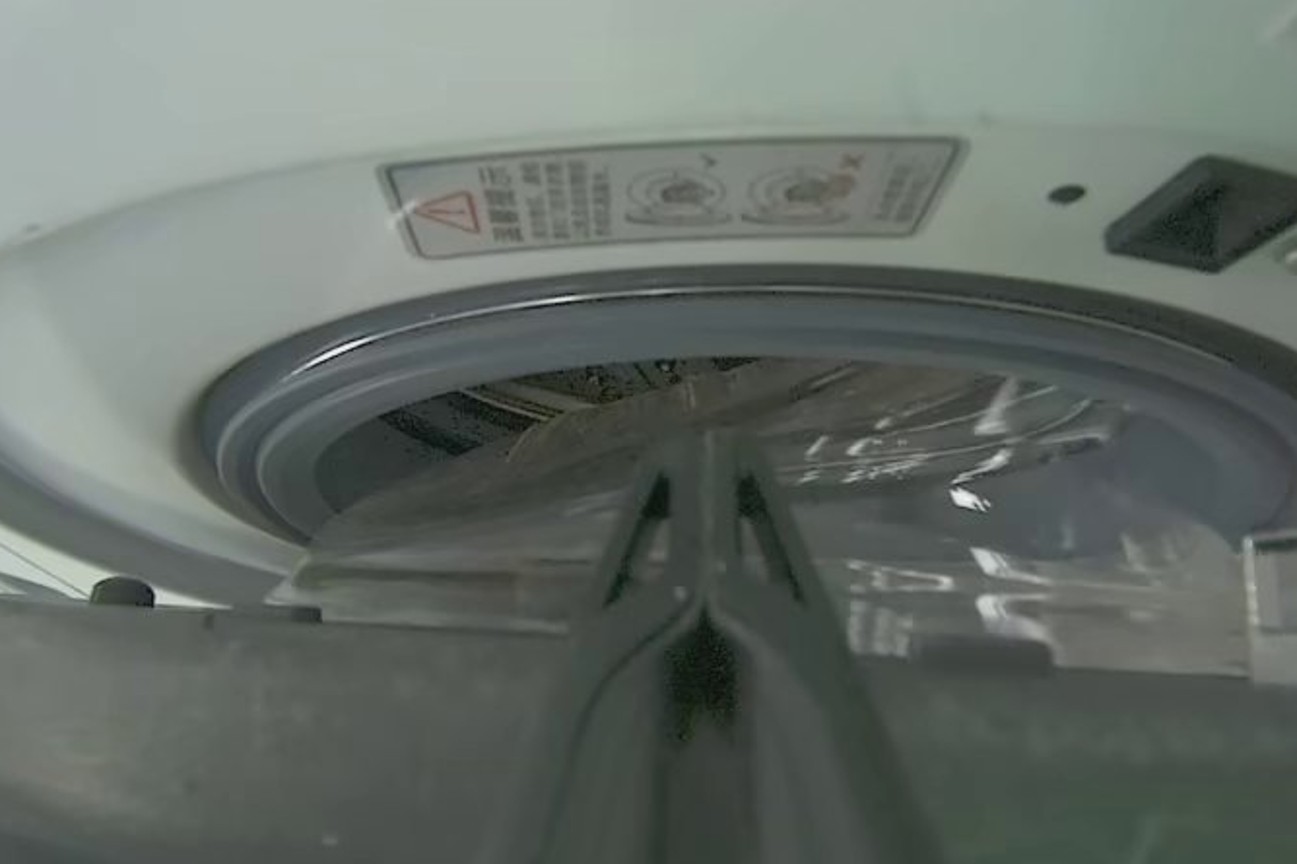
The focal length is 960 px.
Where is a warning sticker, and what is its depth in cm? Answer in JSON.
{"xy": [742, 185], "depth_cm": 15.0}
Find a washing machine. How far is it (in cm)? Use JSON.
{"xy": [156, 121], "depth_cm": 11.6}
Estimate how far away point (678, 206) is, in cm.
15.8
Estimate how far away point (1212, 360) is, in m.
0.188
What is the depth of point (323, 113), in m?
0.114
